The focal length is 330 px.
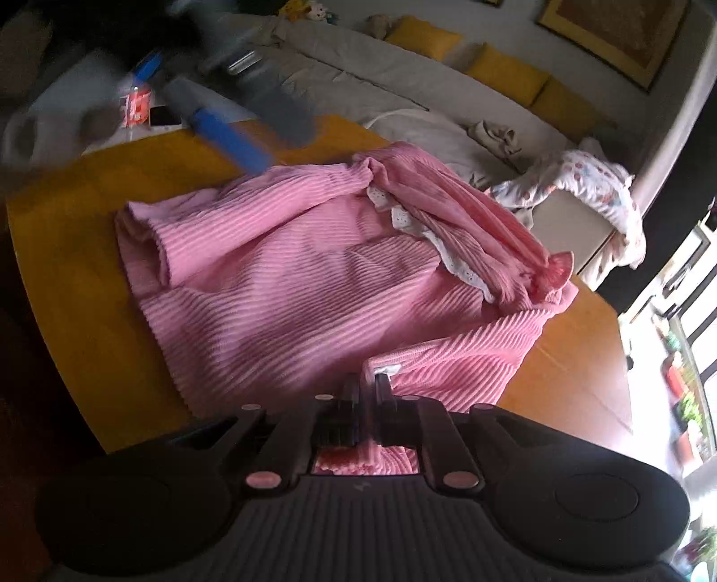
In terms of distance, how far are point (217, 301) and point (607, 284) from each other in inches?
60.08

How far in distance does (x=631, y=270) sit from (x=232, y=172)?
1.495 metres

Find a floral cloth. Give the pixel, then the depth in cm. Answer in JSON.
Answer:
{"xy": [596, 179], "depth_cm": 69.6}

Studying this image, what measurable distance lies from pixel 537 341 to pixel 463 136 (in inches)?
46.76

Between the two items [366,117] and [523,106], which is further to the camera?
[523,106]

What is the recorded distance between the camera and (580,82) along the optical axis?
3.679 feet

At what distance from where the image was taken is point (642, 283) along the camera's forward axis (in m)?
1.086

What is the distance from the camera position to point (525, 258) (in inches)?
11.01

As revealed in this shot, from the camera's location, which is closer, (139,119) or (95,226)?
(95,226)

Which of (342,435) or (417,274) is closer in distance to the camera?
(342,435)

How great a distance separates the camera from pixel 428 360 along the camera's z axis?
15.0 centimetres

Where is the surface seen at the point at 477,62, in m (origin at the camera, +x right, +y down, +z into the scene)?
(0.592, -1.267, 1.332)

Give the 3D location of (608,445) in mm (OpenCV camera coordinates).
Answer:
(215, 123, 217)

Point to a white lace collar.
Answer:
(448,256)

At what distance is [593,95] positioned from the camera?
1.106m

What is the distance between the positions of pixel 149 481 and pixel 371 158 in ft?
1.030

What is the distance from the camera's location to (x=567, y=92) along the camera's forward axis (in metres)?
1.161

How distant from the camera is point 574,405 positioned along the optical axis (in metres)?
0.235

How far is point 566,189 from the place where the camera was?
75.2 centimetres

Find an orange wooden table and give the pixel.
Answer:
(72, 211)
